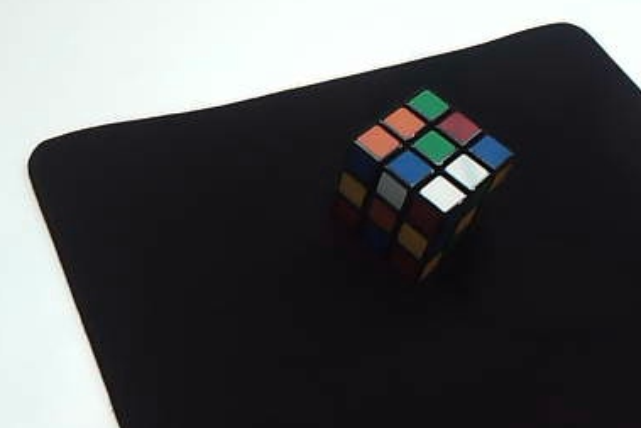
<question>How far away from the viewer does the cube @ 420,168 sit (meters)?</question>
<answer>0.342 m.</answer>
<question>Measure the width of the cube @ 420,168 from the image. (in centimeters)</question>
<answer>6.8 cm.</answer>
